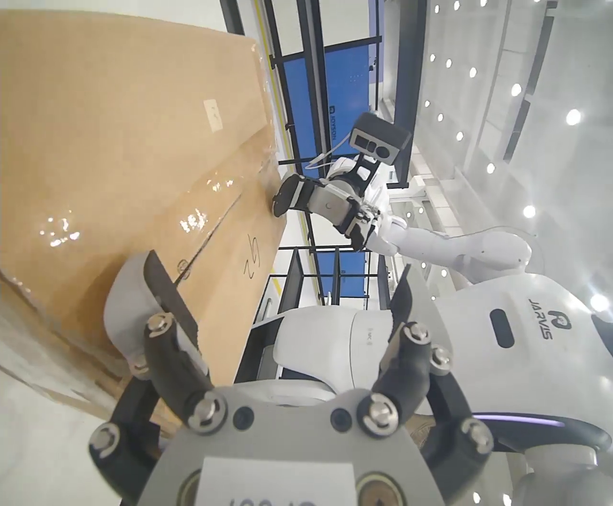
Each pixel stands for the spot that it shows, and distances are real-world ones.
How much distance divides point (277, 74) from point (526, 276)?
2.998 m

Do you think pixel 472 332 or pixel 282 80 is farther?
pixel 282 80

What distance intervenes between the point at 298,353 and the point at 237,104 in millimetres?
495

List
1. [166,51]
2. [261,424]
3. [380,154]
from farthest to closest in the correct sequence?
[380,154]
[166,51]
[261,424]

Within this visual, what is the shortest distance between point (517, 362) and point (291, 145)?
3.187 meters

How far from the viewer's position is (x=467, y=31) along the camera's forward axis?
4045mm

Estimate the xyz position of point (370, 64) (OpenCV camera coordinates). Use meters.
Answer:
(0.791, -1.954, 2.228)

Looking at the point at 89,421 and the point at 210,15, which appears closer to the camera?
the point at 89,421

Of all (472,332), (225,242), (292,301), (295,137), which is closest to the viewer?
(225,242)

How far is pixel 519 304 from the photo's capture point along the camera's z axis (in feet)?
1.170

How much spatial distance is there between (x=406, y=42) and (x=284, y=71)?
87.23 inches

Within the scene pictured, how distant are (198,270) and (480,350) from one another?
0.446 meters

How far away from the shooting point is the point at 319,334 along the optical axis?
53.3cm

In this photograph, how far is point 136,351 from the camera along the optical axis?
78mm

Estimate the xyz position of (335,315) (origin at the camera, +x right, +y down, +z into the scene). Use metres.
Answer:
(0.104, 0.141, 0.553)

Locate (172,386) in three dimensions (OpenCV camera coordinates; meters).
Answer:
(-0.034, 0.036, 0.063)

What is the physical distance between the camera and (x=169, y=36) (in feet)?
0.382

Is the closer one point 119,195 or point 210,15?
point 119,195

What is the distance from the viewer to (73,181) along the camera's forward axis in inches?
2.96

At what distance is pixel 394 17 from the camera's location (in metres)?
2.098

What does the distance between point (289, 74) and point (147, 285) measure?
3100 millimetres

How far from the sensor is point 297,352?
21.06 inches

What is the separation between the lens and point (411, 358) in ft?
0.233
